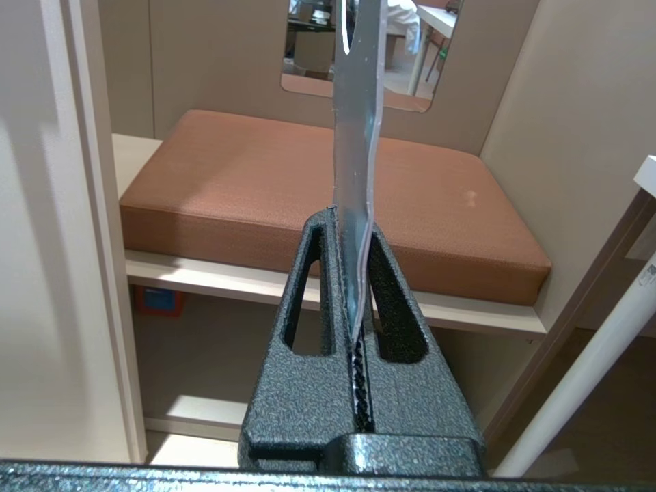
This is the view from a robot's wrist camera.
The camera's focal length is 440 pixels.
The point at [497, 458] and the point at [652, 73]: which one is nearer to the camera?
Between the point at [497, 458] and the point at [652, 73], the one closer to the camera is the point at [652, 73].
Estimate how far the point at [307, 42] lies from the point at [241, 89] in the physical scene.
A straight line from the point at [241, 89] to the point at [307, 42] would be 17.6 cm long.
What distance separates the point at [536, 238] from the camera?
Measured from the camera, the point at [536, 238] is 76.9 cm away.
